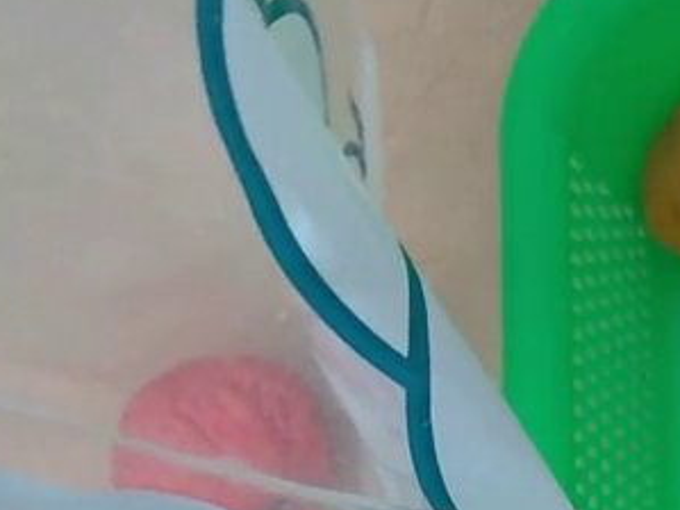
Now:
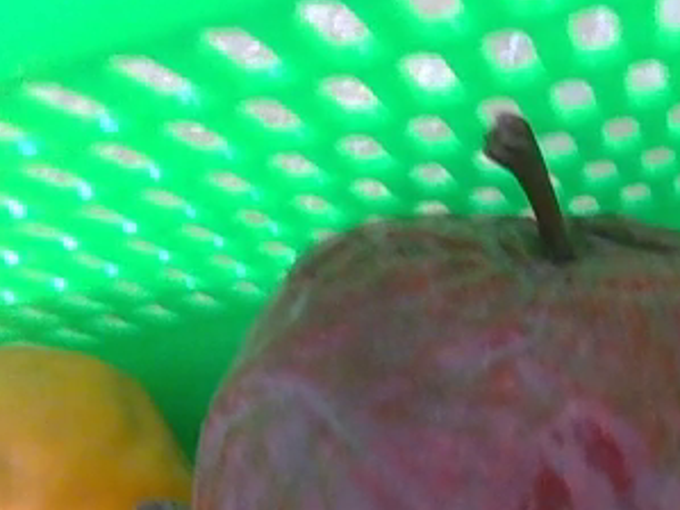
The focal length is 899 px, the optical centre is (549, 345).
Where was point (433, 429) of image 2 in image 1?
out of view
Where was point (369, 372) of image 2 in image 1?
out of view
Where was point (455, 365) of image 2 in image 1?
out of view
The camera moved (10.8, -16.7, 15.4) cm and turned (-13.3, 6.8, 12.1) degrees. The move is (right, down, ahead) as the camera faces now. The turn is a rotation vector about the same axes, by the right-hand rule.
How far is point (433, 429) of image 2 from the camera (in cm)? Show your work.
Match in image 1: out of view, so can't triangulate
Depth ≈ 8.1 cm
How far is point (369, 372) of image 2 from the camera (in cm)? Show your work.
Match in image 1: out of view, so can't triangulate
Depth ≈ 8.4 cm
